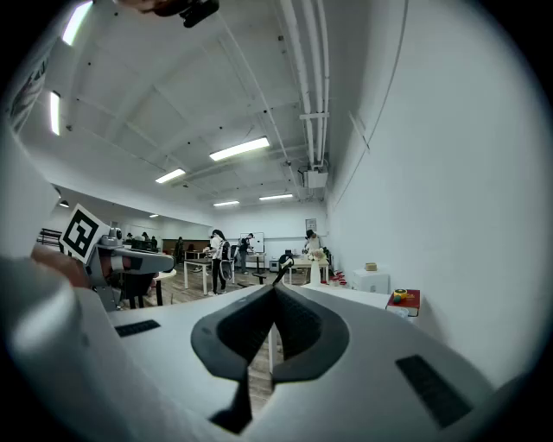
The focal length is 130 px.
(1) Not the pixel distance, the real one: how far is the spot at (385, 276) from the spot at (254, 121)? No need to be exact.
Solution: around 344 centimetres
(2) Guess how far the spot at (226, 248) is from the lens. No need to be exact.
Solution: around 282 centimetres
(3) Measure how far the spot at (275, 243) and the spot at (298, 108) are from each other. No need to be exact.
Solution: around 504 centimetres
